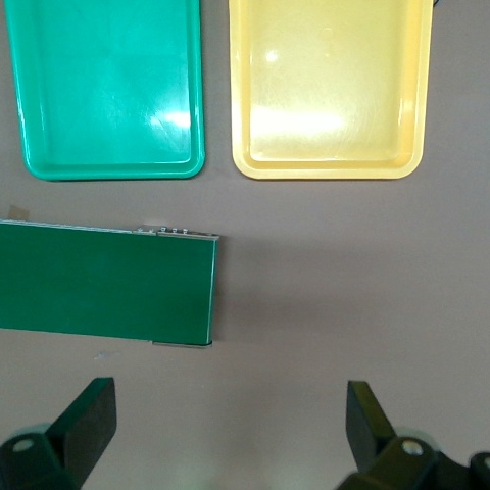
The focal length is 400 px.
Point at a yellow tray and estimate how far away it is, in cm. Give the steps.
Position in the image: (330, 74)
Opposite edges: (232, 89), (426, 89)
Size in pixels = 426 - 232 = 194 px
Real size ≈ 26.3 cm
Depth = focal length × real size / size in pixels = 400 × 26.3 / 194 = 54.2 cm
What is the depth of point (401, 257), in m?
0.600
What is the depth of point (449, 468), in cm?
10.3
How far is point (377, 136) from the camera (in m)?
0.565
